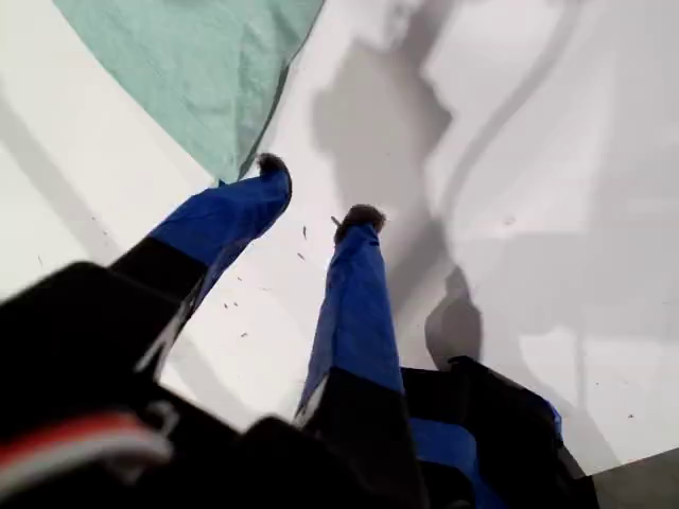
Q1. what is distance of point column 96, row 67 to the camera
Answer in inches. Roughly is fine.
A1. Approximately 13 in

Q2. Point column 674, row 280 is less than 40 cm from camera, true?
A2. Yep

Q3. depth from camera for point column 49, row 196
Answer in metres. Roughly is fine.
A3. Approximately 0.38 m

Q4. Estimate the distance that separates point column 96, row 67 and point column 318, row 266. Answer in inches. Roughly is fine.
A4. Approximately 8 in

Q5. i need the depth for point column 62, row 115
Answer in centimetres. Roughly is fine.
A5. Approximately 36 cm

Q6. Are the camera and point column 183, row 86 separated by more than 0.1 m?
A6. Yep

